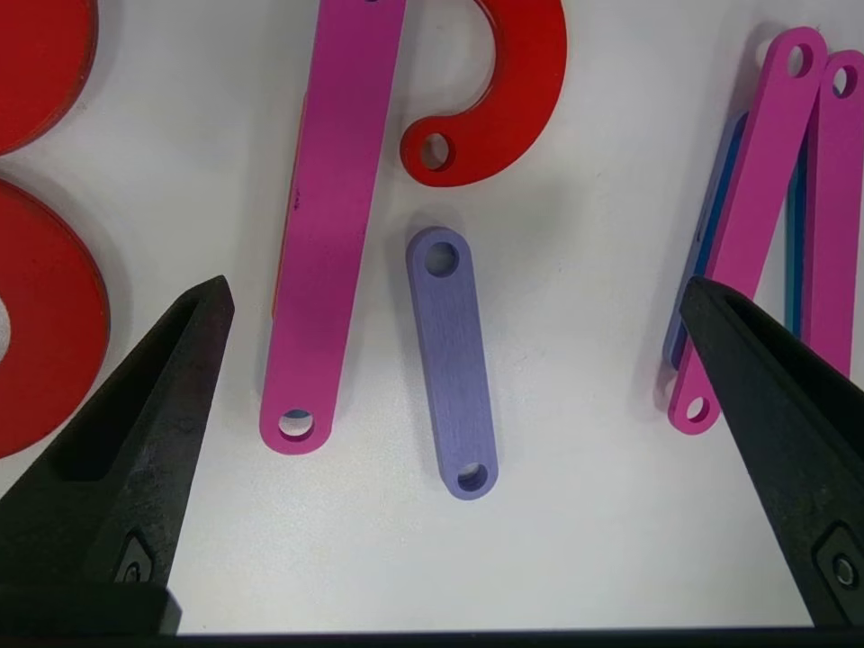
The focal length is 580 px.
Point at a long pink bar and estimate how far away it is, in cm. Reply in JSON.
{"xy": [347, 147], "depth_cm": 14.3}
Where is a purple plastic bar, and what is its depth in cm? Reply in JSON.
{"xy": [444, 295], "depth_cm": 16.4}
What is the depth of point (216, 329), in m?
0.11
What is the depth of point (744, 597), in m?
0.25
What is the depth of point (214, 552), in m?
0.17
